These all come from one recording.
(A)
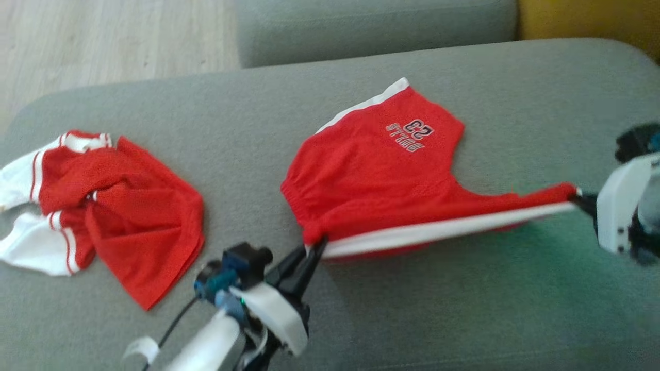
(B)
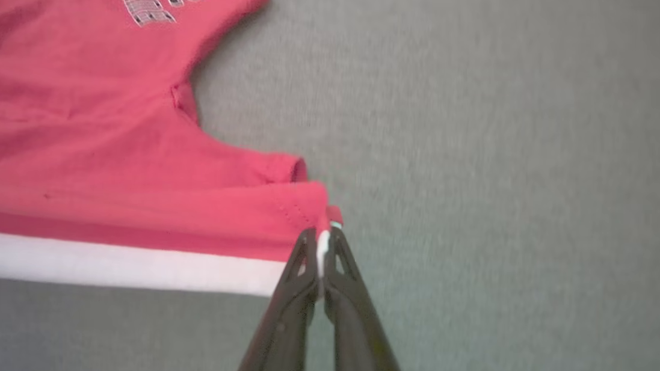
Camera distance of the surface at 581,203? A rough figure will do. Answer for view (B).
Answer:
21 cm
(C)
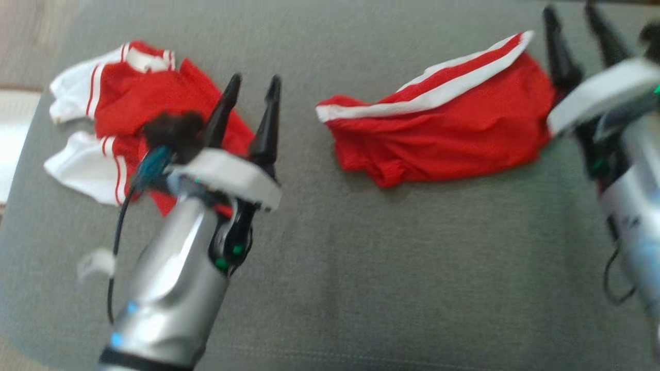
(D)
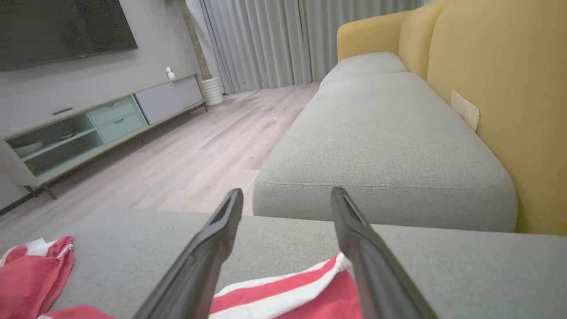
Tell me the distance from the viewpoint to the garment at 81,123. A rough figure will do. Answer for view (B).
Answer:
19 cm
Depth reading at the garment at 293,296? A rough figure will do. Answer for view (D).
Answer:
20 cm
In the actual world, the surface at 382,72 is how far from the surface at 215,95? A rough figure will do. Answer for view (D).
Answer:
254 cm
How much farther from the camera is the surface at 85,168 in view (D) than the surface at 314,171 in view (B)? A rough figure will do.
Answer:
175 cm
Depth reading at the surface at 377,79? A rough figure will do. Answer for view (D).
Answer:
111 cm
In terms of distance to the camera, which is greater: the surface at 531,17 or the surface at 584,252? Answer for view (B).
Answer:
the surface at 531,17
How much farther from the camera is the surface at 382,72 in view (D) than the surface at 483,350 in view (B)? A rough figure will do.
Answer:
112 cm
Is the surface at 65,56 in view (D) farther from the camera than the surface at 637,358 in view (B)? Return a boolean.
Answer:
true
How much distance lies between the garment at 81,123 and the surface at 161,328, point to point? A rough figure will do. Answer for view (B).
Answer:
15 cm
